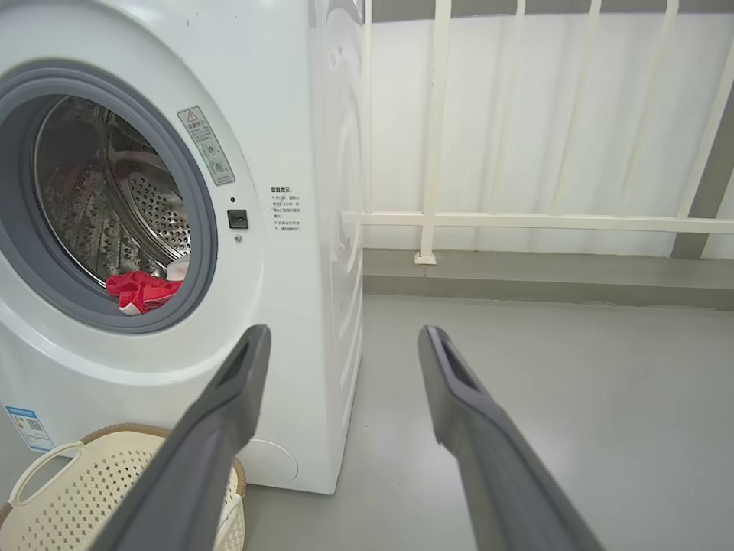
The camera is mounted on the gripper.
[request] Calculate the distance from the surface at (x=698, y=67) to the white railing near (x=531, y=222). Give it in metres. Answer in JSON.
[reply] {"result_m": 0.604}
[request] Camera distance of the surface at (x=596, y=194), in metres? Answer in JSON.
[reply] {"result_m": 1.231}
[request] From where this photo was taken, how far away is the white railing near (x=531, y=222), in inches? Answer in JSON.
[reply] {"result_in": 47.5}
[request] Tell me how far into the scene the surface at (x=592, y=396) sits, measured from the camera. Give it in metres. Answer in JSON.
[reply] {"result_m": 0.817}
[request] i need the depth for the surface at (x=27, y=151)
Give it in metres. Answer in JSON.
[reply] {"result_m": 0.444}
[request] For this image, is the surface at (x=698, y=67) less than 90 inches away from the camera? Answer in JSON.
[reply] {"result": true}
